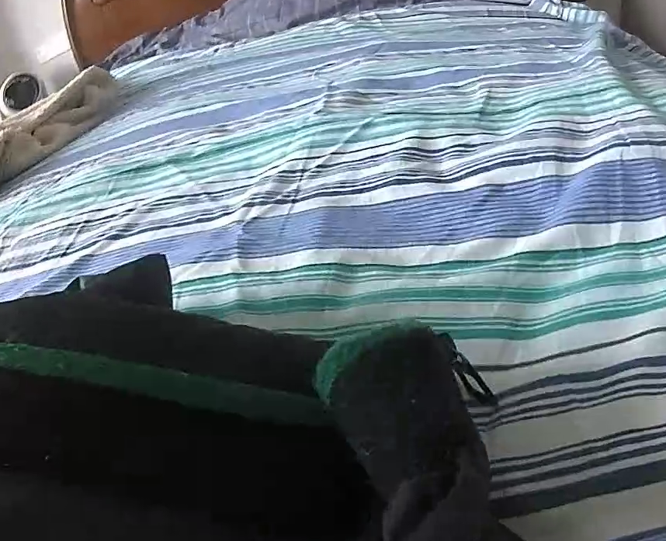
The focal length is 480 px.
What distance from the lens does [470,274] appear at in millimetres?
198

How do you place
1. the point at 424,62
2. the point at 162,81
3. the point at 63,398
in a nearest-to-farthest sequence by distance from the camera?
1. the point at 63,398
2. the point at 424,62
3. the point at 162,81

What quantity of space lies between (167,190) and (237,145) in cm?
7.8

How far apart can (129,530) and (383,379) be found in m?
0.07

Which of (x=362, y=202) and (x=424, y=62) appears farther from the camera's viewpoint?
(x=424, y=62)

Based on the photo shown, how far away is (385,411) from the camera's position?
0.10 m

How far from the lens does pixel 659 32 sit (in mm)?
1123

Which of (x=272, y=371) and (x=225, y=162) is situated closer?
(x=272, y=371)

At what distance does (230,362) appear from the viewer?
11.6 cm

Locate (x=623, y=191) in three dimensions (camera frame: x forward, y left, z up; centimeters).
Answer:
(21.7, -14.8, 4.9)

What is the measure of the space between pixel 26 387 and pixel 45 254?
29.5cm

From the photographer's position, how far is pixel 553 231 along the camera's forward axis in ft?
0.68

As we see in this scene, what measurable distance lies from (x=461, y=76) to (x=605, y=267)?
0.36 m

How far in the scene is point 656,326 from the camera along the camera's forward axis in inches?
5.92

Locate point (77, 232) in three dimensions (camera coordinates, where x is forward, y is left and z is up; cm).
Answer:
(35.4, 21.1, 4.1)

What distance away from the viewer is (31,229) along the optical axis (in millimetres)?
395

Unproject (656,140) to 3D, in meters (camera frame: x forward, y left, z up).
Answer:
(0.248, -0.197, 0.096)

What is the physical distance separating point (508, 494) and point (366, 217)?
16.7 cm

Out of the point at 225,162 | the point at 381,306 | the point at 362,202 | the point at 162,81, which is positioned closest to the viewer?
the point at 381,306

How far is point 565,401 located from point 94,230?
0.35m

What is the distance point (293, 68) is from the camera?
0.66 metres

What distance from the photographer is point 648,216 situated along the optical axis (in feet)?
0.65
